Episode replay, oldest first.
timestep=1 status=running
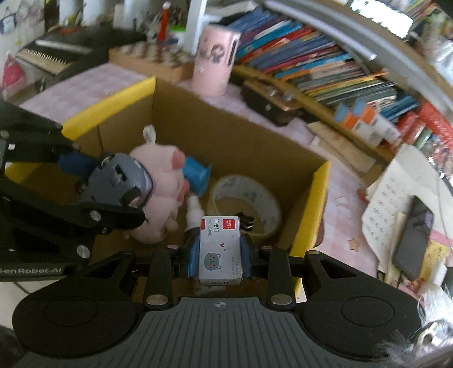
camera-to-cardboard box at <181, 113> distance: 9.8 inches
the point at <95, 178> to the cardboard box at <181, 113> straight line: 5.9 inches
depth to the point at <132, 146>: 10.9 inches
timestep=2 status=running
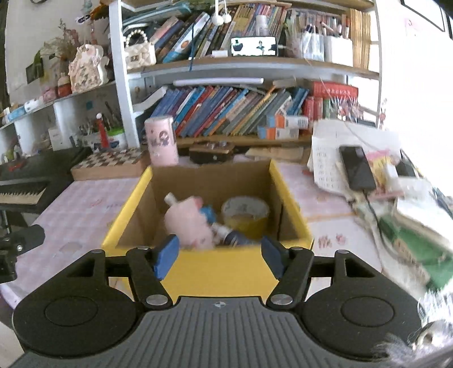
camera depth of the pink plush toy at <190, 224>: 12.6 inches
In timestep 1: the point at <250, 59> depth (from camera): 21.0 inches
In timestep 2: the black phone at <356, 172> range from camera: 17.7 inches
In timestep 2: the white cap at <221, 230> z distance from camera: 13.9 inches
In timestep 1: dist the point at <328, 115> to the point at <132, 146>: 18.3 inches
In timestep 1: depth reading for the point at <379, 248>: 10.6 inches
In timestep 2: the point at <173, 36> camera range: 22.6 inches
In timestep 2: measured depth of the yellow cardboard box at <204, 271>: 8.6 inches
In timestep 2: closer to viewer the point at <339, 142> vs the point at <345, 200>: the point at <345, 200>
